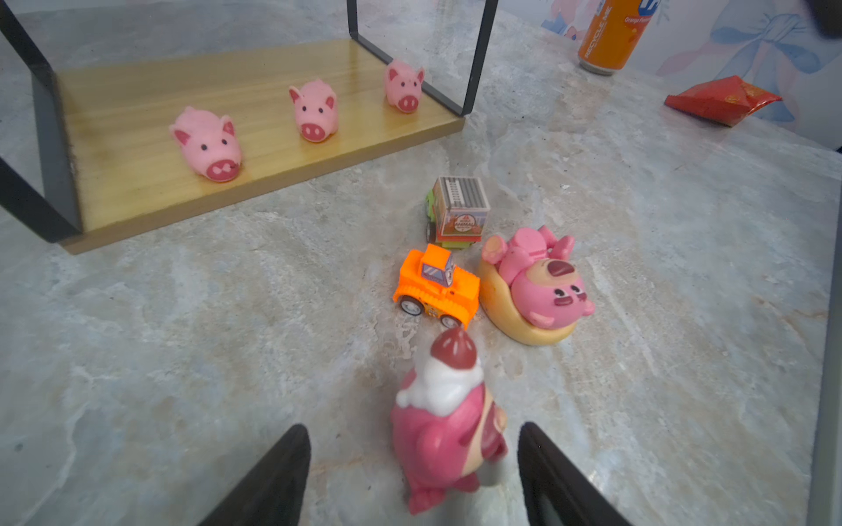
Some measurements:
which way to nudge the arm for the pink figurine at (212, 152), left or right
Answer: left
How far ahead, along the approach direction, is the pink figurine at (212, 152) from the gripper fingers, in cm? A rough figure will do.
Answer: 12
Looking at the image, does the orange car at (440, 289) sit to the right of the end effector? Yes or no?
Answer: yes
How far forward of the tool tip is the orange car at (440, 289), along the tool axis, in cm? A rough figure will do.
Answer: 7
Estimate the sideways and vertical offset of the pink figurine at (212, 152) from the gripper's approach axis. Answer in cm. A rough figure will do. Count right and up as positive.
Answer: [-12, 7]
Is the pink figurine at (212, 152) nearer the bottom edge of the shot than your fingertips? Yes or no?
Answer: no
